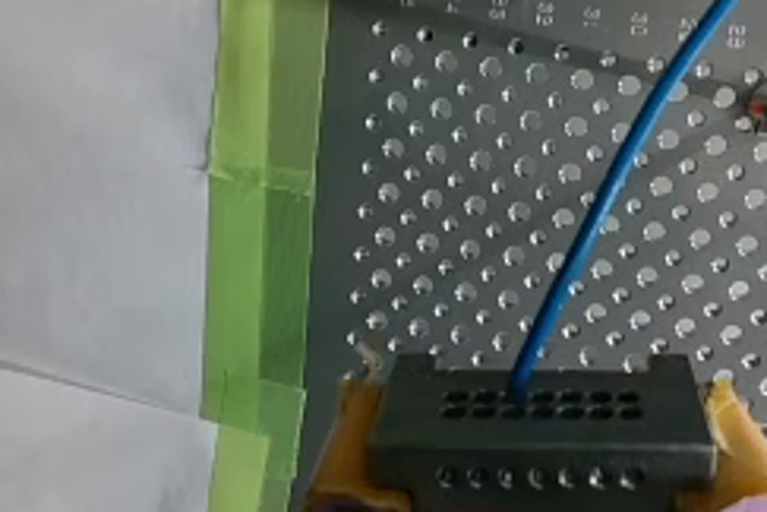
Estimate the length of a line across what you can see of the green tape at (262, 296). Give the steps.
Physical size ~ 4.8 cm
Endpoints: (208, 293), (306, 299)
Size in the image = sqrt((306 - 208)**2 + (299 - 293)**2) = 98 px
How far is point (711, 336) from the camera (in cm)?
41.7
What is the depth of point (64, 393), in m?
0.47
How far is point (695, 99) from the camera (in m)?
0.40
